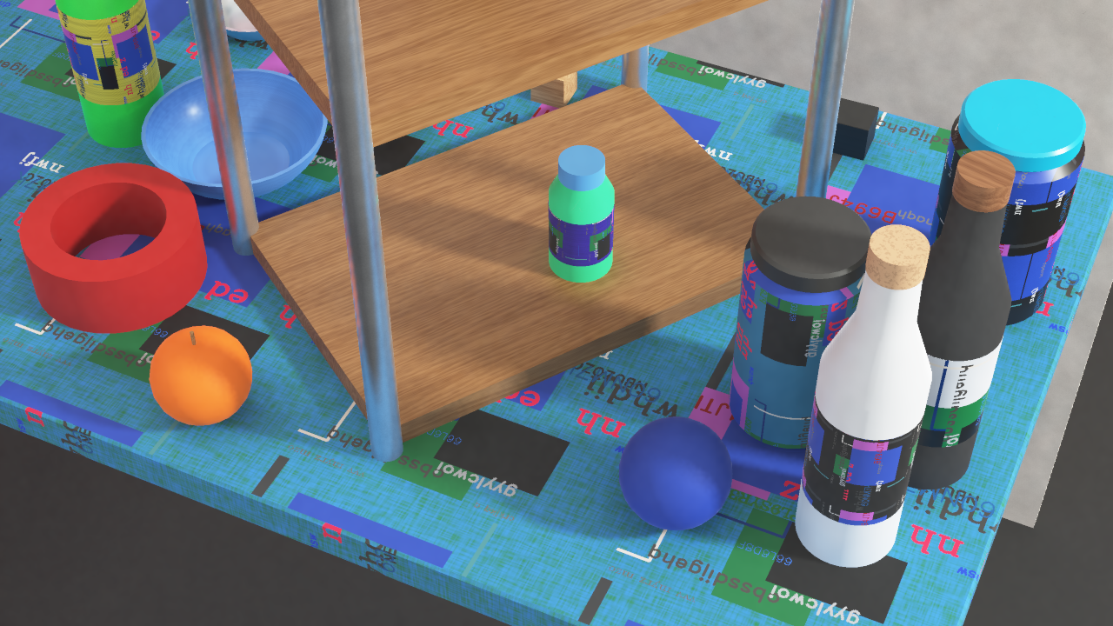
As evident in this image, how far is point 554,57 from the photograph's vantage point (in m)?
0.944

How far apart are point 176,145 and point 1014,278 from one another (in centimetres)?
59.4

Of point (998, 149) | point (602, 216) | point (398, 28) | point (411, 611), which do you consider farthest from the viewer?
point (411, 611)

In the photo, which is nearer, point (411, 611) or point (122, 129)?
point (122, 129)

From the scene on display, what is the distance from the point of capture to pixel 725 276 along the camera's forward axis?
1.166 meters

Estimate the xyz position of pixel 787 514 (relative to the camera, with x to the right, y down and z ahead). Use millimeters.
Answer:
(138, 121, 1048)

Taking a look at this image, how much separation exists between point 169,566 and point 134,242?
0.763m

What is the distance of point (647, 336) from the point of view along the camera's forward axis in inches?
45.32

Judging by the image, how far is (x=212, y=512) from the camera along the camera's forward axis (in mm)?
1945

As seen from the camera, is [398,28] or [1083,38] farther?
[1083,38]

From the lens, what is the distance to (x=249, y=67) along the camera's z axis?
1.351m

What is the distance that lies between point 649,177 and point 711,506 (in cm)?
30.9

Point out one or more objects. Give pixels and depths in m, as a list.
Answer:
- bowl [267,129]: 1.288 m

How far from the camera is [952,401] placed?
100.3cm

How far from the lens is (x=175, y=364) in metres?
1.061

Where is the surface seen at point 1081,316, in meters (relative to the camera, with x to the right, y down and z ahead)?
(0.509, 0.003, 1.699)

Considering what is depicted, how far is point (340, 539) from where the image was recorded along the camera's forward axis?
1.046 metres

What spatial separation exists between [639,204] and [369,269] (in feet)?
1.007
